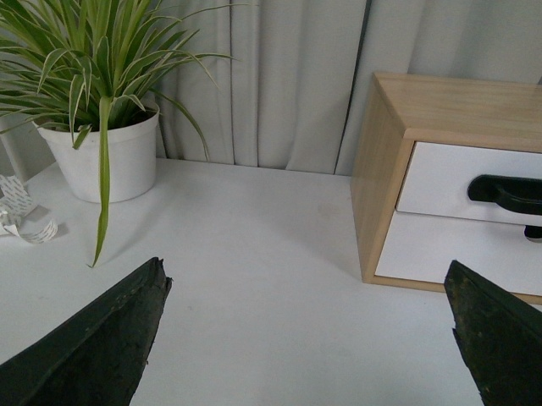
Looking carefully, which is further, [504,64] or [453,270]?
[504,64]

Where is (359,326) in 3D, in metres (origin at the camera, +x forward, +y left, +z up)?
(0.382, -0.101, -0.135)

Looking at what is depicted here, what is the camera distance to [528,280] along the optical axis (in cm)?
39.2

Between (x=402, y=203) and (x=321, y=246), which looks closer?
(x=402, y=203)

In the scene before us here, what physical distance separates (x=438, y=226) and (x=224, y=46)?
0.426 m

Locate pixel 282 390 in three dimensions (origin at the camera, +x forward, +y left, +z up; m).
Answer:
(0.319, -0.011, -0.173)

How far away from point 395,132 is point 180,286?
31.1cm

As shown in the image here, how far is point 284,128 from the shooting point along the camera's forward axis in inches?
25.32

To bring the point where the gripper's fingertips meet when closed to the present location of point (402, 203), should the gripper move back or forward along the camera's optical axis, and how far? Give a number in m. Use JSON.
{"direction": "forward", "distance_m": 0.257}

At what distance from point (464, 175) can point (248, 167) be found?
0.445 meters

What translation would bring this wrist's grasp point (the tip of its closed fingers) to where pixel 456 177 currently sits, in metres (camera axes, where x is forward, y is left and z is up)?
(0.232, -0.175, 0.052)

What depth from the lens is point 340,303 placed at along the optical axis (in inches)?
16.18

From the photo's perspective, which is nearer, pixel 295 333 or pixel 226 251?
pixel 295 333

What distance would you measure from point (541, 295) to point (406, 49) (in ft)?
1.278

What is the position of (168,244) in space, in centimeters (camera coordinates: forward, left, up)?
(49.0, 14.7, -5.4)

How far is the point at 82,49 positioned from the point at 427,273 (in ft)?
1.747

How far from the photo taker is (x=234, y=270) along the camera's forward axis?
0.454 m

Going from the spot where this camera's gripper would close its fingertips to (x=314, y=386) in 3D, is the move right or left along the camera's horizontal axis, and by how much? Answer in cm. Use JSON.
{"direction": "right", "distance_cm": 3.3}

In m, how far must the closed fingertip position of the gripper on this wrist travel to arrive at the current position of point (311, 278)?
0.353

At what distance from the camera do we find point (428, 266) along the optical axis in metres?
0.404

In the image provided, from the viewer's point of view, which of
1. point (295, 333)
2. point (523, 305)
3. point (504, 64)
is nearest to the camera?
point (523, 305)

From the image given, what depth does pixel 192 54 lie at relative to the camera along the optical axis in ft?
1.760

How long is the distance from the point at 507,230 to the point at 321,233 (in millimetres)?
243

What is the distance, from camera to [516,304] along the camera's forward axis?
7.7cm

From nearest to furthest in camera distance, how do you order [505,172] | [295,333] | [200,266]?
1. [505,172]
2. [295,333]
3. [200,266]

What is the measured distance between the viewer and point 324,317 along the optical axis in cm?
39.3

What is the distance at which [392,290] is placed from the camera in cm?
42.8
